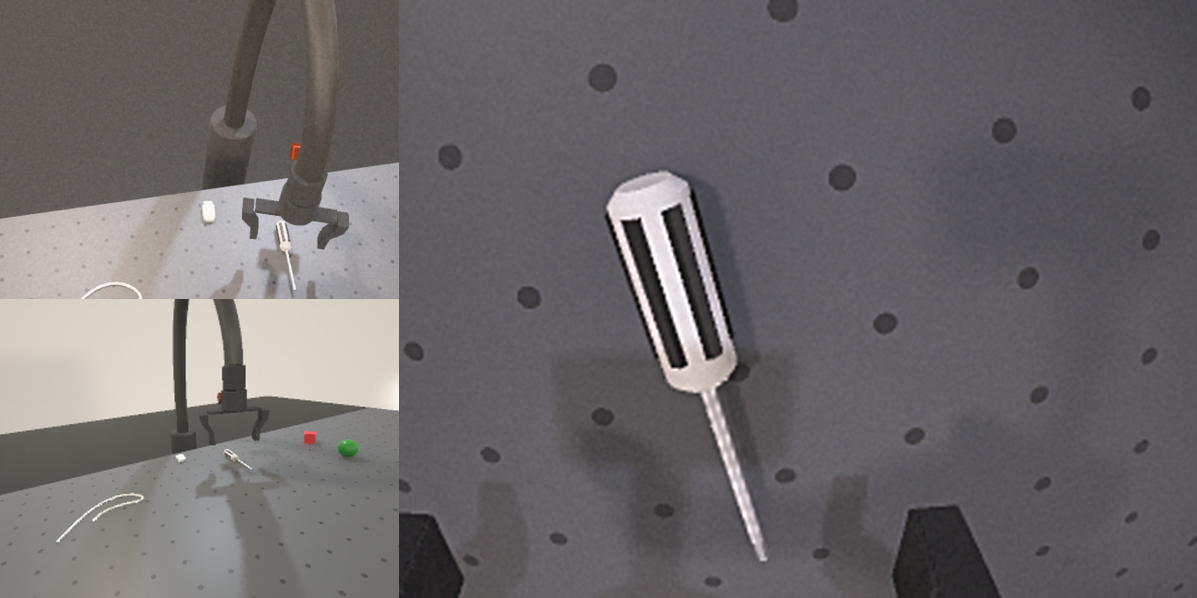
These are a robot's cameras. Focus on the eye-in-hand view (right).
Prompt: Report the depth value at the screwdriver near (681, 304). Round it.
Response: Maybe 0.13 meters.

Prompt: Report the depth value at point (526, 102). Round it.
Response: Maybe 0.12 meters.

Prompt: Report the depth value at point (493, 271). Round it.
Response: Maybe 0.14 meters.

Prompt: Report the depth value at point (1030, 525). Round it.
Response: Maybe 0.21 meters.

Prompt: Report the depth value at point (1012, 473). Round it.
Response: Maybe 0.19 meters.

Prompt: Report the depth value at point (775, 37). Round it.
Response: Maybe 0.12 meters.

